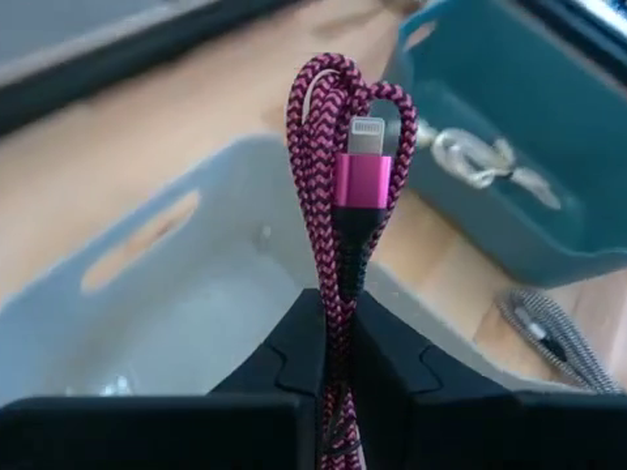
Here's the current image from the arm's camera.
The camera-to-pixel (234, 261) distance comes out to 0.23 meters.
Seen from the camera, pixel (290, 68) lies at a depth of 0.33 meters.
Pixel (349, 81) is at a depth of 0.09 meters.
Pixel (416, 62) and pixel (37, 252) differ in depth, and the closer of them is pixel (37, 252).
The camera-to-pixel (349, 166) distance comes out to 0.09 meters.
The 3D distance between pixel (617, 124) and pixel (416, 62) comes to 0.16 meters.
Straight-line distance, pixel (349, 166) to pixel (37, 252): 0.18 meters.
